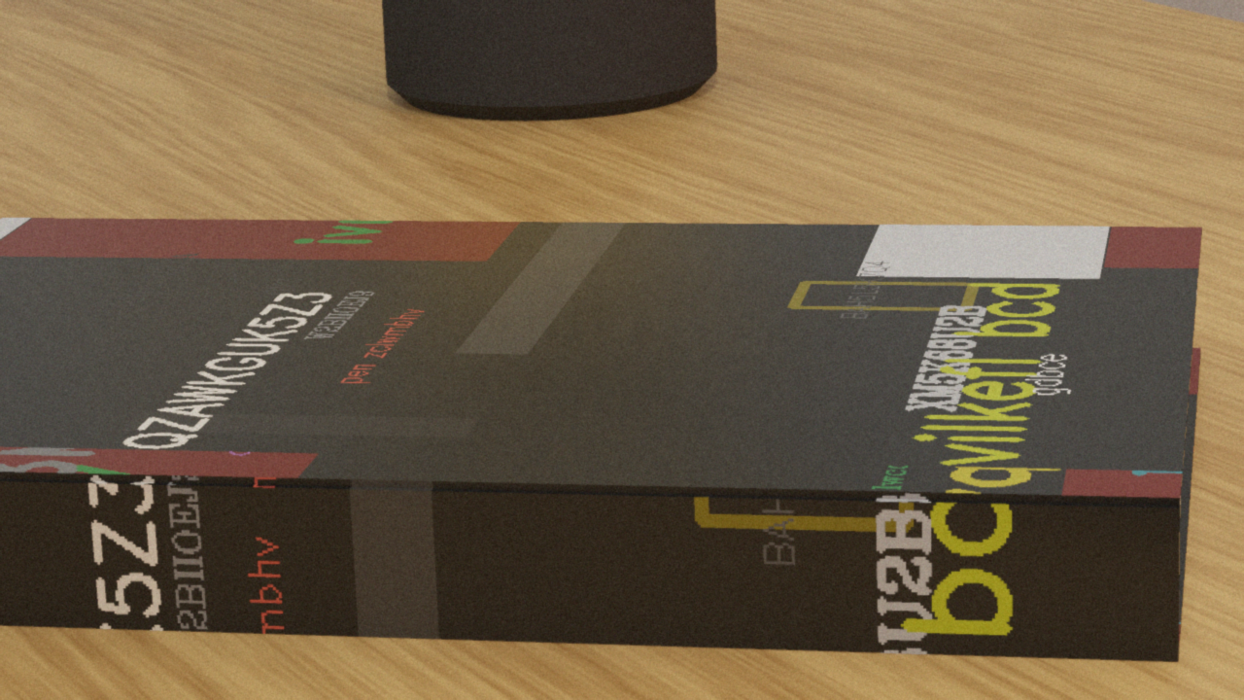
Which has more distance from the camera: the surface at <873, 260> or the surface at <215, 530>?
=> the surface at <873, 260>
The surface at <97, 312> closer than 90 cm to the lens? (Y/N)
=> Y
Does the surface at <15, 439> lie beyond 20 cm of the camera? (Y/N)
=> Y
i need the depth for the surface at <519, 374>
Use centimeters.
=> approximately 47.3 cm
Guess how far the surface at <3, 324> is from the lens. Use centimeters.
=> approximately 50.9 cm
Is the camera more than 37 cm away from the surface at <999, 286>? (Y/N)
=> Y
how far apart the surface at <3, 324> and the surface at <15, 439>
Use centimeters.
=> approximately 6.0 cm
